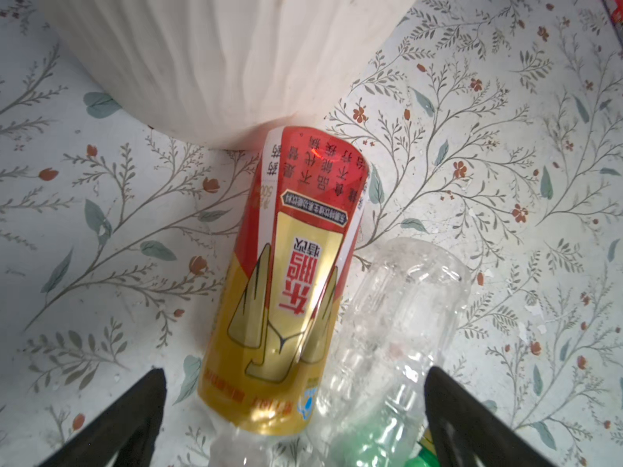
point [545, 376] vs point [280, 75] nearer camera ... Point [280, 75]
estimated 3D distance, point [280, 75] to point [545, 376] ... 32.0 cm
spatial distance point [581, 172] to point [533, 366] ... 20.2 cm
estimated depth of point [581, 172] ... 30.2 cm
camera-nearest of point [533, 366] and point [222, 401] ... Point [222, 401]
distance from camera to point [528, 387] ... 24.3 cm
